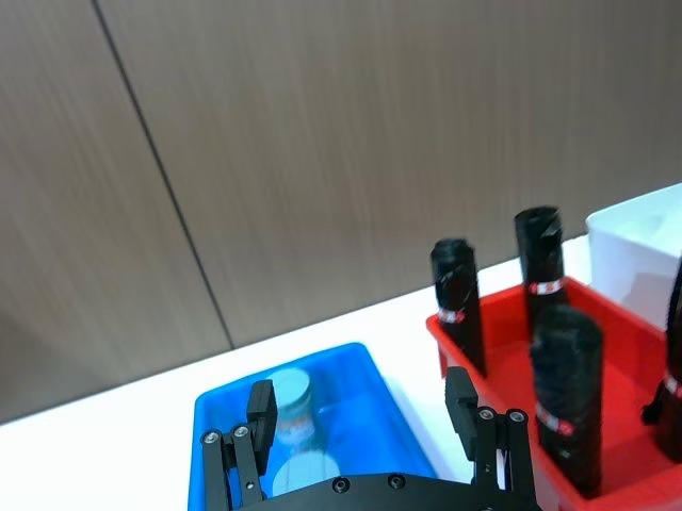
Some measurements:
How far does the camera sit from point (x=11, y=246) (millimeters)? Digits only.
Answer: 471
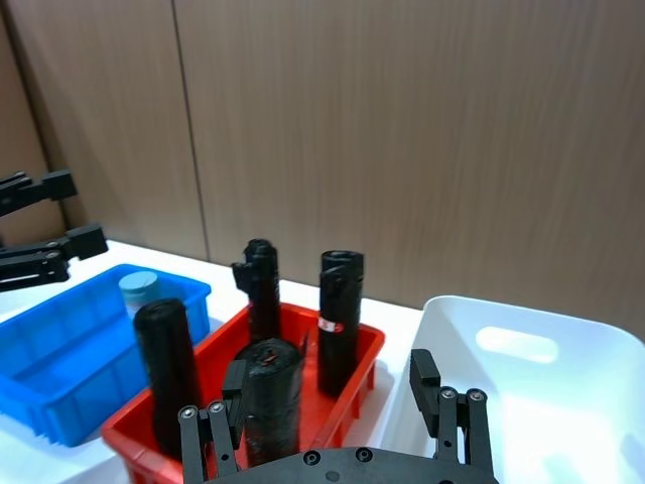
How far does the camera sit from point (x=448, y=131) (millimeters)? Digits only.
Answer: 505
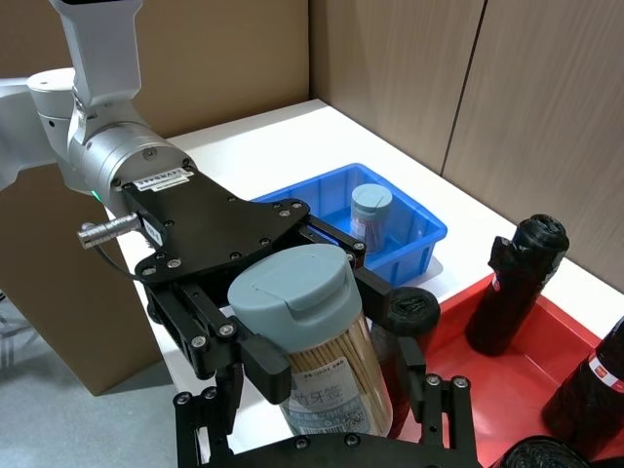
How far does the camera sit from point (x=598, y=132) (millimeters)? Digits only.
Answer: 426
